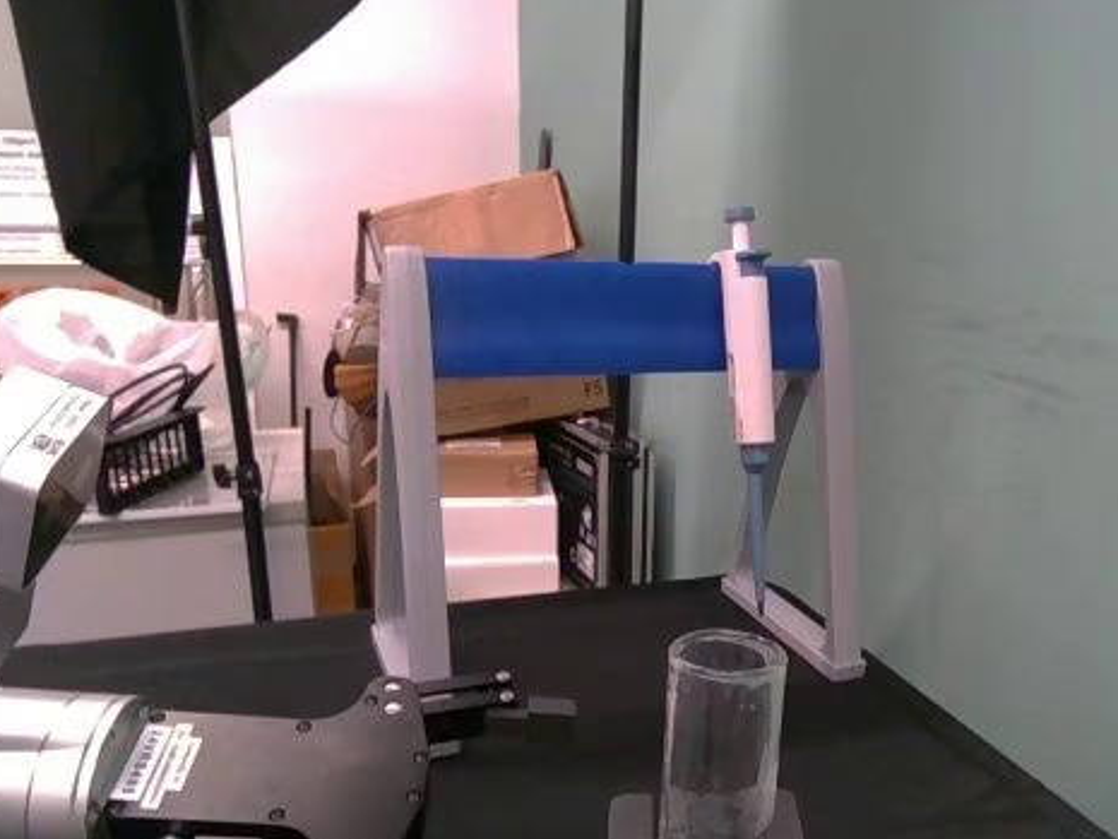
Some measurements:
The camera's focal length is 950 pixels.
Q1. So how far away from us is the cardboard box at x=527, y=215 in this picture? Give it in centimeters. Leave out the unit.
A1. 171.0

